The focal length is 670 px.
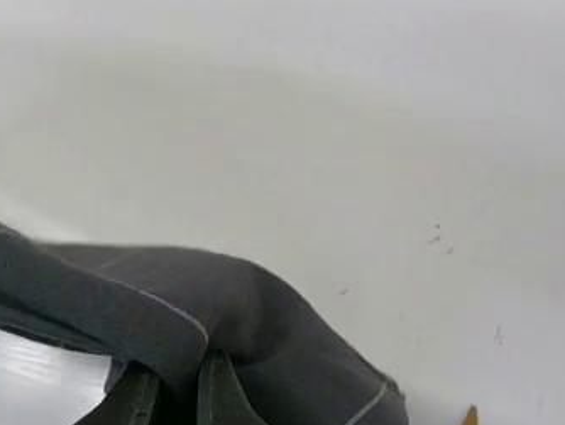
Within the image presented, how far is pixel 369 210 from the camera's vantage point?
1.775 feet

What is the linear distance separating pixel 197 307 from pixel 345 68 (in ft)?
1.55

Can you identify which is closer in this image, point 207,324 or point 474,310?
point 207,324

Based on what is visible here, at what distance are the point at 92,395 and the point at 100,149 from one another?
0.21m

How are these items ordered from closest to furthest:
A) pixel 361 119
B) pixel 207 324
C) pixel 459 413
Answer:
1. pixel 207 324
2. pixel 459 413
3. pixel 361 119

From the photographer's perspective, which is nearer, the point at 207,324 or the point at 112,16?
the point at 207,324

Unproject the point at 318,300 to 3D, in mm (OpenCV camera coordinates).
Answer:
(28, 69, 519)

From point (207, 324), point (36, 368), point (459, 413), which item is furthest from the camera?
point (36, 368)

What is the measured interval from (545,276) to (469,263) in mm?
54

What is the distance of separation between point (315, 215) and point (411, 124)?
110 millimetres

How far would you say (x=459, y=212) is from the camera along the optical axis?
1.754 feet

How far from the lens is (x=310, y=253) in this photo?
1.745 ft

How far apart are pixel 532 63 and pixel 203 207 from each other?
292mm

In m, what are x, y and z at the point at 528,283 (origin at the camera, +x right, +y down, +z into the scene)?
(0.182, 0.054, 0.510)

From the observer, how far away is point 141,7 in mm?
636

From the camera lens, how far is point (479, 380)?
0.49 m

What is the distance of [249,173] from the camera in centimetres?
56.1

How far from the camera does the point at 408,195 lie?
54.3cm

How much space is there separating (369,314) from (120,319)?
395 mm

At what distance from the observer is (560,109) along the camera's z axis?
55.9 centimetres

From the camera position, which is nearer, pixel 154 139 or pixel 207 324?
pixel 207 324

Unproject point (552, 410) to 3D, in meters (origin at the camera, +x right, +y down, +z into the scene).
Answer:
(0.190, 0.140, 0.477)

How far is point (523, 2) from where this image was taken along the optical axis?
59.8 cm
